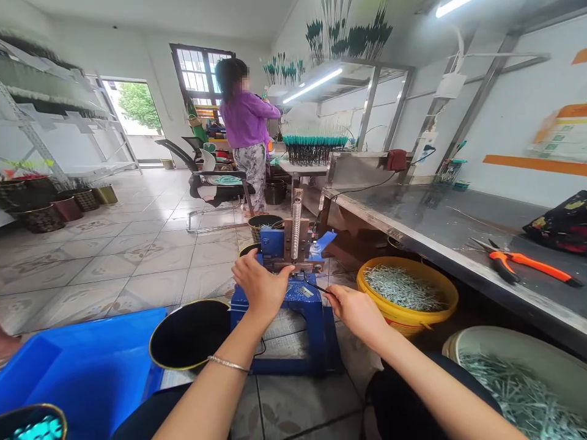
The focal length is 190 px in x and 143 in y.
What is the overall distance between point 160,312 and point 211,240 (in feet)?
2.56

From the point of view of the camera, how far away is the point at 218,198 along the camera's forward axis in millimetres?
1607

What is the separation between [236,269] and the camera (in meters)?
0.35

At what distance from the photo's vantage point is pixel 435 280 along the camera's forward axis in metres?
0.76

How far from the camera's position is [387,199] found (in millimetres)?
1047

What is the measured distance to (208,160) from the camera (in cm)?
150.1

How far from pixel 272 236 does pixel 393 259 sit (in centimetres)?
63.4

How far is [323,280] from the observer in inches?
46.43

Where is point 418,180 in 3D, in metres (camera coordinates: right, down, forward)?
(0.667, -0.281, 1.045)

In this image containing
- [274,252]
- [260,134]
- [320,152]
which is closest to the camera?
[274,252]

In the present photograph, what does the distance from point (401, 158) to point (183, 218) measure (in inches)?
77.54

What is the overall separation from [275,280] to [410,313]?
1.753ft

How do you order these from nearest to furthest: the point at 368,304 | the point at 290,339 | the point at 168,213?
the point at 368,304, the point at 290,339, the point at 168,213

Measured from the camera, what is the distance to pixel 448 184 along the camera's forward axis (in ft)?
3.35

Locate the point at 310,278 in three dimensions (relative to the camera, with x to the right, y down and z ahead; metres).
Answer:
(0.045, 0.205, 0.521)

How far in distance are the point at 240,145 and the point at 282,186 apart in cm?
79.6

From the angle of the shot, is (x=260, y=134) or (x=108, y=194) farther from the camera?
(x=108, y=194)

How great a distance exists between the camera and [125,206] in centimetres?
239.3

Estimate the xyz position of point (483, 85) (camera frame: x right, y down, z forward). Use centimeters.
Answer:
(77.3, -72.6, 79.5)

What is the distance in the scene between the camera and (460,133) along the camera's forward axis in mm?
916

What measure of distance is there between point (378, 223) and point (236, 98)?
1.51 meters

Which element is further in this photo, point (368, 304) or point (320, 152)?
point (320, 152)
